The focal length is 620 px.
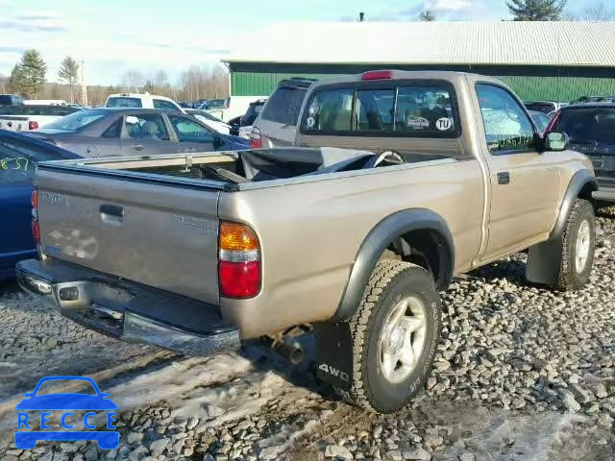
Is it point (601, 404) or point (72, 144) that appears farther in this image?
point (72, 144)

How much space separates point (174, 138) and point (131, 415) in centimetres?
697

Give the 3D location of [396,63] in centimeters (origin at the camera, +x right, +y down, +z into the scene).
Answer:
(527, -989, 3697)

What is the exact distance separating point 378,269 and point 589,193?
3353mm

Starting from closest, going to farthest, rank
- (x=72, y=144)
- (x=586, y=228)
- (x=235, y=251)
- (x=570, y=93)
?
(x=235, y=251) → (x=586, y=228) → (x=72, y=144) → (x=570, y=93)

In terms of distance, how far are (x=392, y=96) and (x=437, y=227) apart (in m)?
1.50

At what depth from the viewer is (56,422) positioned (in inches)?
132

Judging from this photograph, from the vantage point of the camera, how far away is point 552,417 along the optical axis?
352 centimetres

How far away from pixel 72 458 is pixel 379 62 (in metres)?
35.6

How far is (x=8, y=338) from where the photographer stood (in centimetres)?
448

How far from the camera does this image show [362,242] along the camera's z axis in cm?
320

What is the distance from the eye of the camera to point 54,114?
45.9 ft

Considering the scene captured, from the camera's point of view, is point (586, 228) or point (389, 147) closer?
point (389, 147)

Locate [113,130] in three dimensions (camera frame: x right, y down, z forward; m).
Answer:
(-2.91, -1.51, 9.37)

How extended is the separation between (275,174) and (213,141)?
224 inches

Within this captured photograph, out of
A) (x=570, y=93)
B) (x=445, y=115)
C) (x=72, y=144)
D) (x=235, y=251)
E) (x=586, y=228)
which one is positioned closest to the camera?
(x=235, y=251)

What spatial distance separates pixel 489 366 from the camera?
4160 millimetres

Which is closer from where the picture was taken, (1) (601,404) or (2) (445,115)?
(1) (601,404)

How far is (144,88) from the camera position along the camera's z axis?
7094 centimetres

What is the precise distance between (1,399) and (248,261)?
75.7 inches

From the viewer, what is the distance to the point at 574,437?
332 cm

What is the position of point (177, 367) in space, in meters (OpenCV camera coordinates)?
(-0.84, 0.88, 4.00)

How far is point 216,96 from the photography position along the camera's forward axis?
2852 inches
